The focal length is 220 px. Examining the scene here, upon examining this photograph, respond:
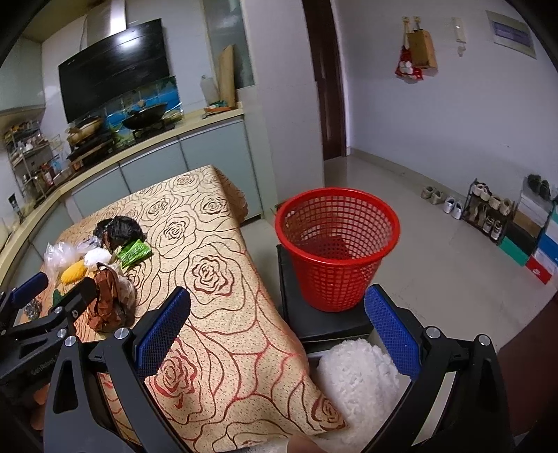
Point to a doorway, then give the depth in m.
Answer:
(328, 87), 1.812 m

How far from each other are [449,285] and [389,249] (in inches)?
38.69

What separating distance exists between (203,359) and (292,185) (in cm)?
106.7

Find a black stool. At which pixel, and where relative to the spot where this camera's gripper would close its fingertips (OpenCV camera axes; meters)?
[325,321], offset (0.092, 0.143, 0.254)

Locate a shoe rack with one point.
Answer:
(489, 209)

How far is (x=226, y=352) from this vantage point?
184 millimetres

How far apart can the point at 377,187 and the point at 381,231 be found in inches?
60.25

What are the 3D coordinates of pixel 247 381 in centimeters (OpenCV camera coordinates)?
(-2.7, 13.9, 15.8)

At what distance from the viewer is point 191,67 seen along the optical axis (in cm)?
116.8

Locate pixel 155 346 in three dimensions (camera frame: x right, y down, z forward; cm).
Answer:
(-4.9, 4.8, 6.7)

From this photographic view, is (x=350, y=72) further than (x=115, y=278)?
Yes

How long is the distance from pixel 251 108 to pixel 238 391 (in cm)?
110.5

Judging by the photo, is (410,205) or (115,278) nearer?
(115,278)

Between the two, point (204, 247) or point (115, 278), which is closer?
point (115, 278)

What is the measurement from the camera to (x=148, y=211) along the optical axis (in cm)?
45.2

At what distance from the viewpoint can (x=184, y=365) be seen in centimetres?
17.1

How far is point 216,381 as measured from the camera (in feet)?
0.519

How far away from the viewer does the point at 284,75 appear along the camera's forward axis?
2.667 ft

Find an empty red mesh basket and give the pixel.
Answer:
[337, 248]

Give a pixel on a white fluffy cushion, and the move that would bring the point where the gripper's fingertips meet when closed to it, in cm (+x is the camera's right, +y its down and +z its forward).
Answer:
(356,377), offset (10.9, 17.0, 10.3)

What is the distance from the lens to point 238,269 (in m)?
0.272

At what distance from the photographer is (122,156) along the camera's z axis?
33.96 inches
